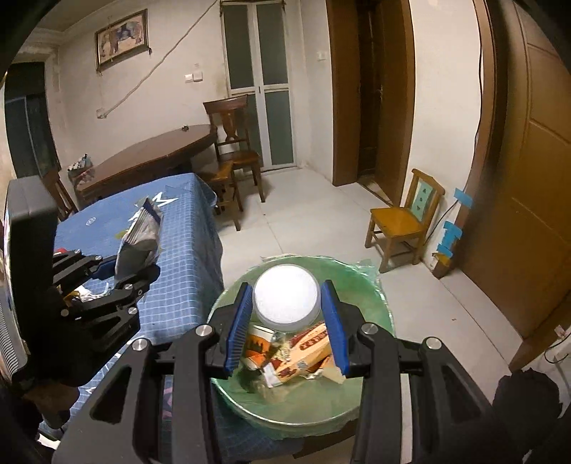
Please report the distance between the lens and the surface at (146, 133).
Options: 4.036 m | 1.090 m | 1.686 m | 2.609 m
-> 1.686 m
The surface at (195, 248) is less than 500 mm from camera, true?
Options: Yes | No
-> Yes
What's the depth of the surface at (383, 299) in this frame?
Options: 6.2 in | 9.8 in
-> 9.8 in
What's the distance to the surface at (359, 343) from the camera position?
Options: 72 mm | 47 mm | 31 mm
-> 72 mm
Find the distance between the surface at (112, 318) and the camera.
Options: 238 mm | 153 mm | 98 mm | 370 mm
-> 98 mm
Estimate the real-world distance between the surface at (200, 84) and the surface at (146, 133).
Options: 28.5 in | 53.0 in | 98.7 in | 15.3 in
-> 28.5 in
